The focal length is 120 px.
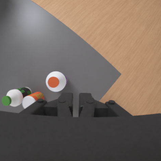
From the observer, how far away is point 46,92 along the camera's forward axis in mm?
514

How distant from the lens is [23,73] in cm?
50.4

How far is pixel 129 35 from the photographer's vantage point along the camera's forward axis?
117.6 cm

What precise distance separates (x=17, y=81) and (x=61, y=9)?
3.154ft

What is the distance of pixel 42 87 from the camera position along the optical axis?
513 millimetres

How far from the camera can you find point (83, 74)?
20.71 inches

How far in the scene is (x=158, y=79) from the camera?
3.983 ft

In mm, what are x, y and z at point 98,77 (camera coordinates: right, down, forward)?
(80, -12, 532)

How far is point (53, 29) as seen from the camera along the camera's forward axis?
1.678 ft

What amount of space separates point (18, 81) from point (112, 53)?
92.3 cm

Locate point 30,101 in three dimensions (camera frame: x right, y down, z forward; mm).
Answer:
(-167, 70, 379)

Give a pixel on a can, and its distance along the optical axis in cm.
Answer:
[31, 99], 37.9 cm

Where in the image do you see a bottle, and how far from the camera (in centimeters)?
[55,81], 32.1 centimeters

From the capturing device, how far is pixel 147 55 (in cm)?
119.8
